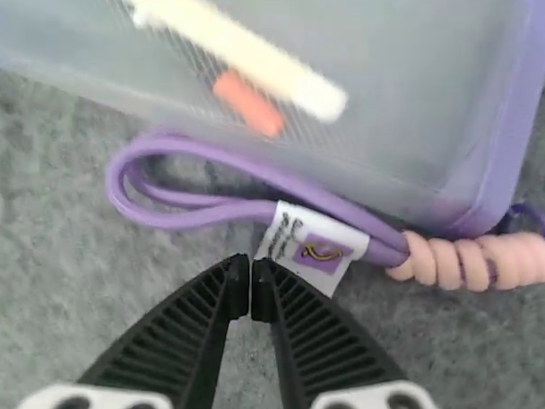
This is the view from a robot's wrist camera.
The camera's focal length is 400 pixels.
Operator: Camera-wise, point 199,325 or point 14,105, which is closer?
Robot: Point 199,325.
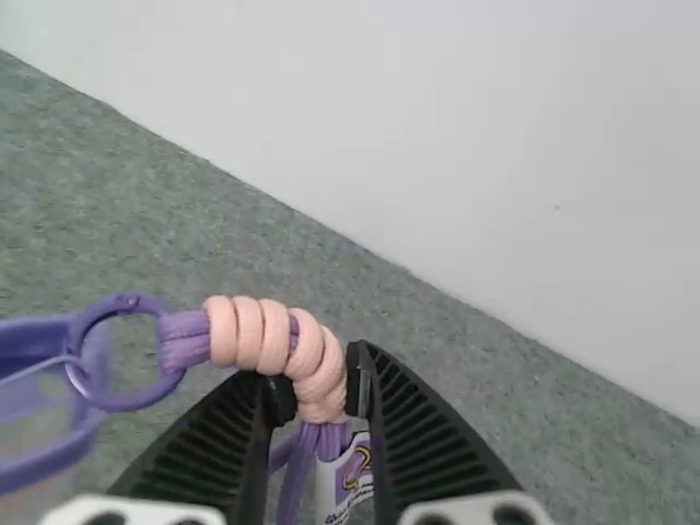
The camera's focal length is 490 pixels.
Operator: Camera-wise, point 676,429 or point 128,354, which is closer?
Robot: Point 128,354.
